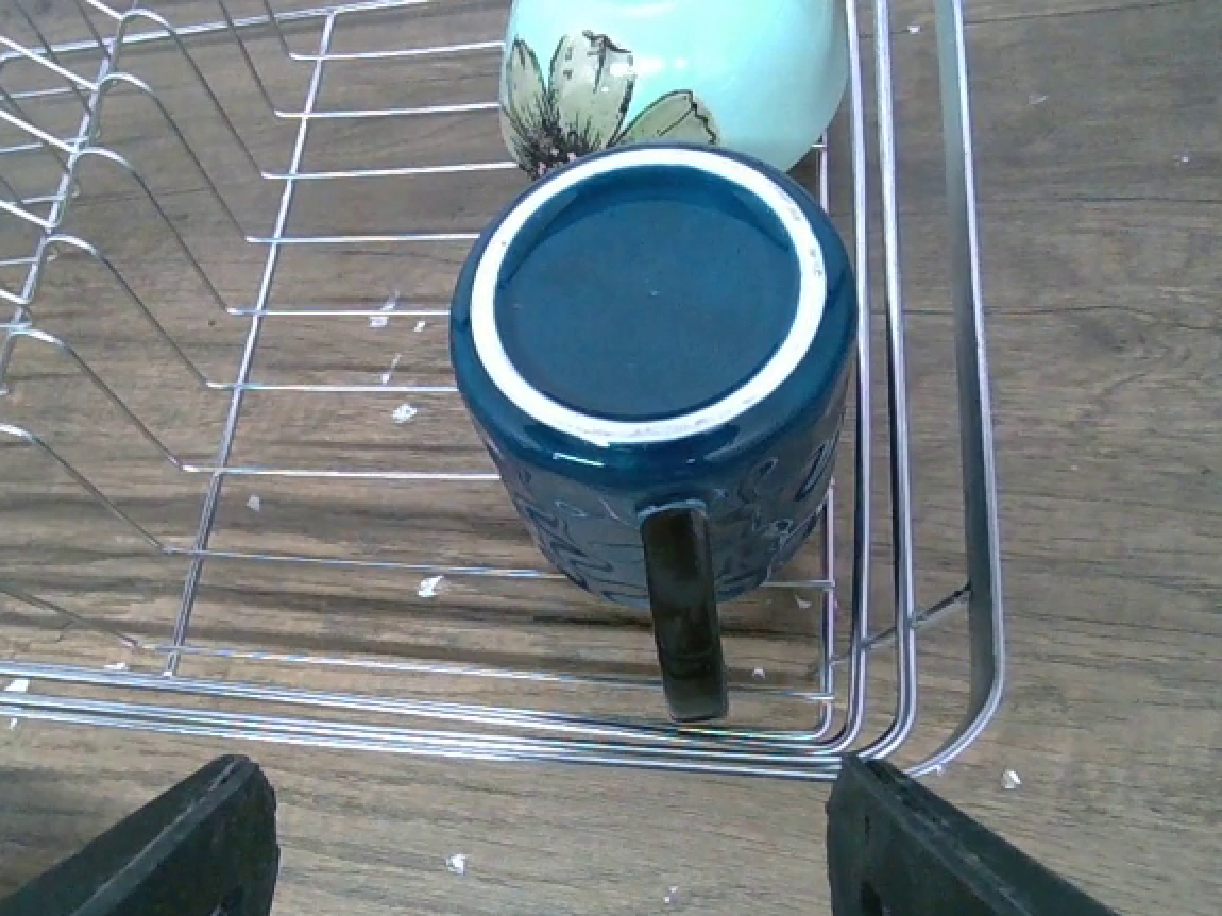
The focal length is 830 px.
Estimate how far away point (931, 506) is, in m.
0.250
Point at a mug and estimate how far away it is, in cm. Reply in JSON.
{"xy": [747, 75], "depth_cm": 24.1}
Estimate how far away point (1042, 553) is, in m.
0.238
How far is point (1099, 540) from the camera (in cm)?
23.6
